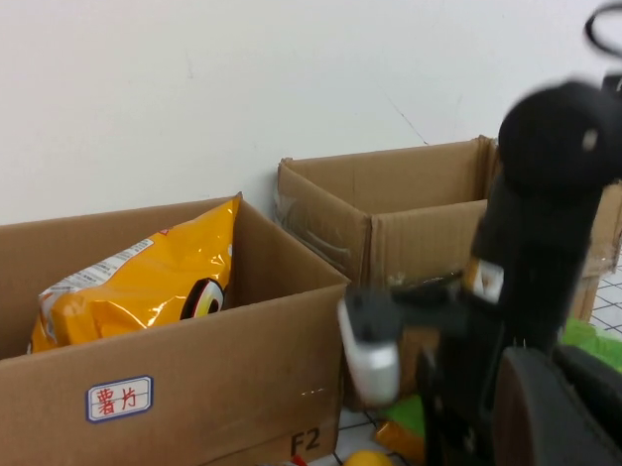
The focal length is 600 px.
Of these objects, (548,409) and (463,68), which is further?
(463,68)

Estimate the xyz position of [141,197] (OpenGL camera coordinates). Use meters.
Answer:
(-0.158, 0.033, -0.558)

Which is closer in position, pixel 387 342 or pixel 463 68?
pixel 387 342

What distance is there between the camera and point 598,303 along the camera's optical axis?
0.762 m

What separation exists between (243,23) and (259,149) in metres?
0.118

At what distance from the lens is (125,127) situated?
1.738 ft

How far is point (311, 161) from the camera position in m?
0.604

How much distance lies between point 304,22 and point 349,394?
34.7 cm

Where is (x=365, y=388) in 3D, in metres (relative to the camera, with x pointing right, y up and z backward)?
(0.027, -0.077, -0.296)

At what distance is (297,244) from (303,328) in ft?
0.310

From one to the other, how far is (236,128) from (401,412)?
300 mm

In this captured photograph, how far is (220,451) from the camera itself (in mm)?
416

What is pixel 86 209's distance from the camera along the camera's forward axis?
1.768 ft

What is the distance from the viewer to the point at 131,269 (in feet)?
1.534

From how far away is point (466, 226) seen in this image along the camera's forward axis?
0.494 m

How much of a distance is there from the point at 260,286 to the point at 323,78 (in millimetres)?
217

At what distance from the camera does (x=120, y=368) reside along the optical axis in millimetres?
348

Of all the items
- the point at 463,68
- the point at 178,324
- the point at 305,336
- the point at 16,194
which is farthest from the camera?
the point at 463,68

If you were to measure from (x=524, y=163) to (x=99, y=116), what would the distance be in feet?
1.196

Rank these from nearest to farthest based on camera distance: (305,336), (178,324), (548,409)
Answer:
1. (548,409)
2. (178,324)
3. (305,336)

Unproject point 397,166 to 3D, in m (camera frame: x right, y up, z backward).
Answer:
(0.093, 0.073, -0.649)

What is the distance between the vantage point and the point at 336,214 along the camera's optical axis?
1.600 ft

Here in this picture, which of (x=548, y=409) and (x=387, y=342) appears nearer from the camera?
(x=548, y=409)
